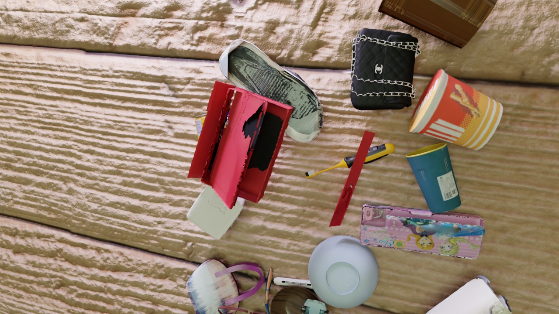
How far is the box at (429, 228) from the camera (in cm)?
78.8
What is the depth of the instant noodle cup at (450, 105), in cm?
73.7
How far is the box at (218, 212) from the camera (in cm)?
91.7
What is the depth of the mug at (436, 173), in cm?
77.1
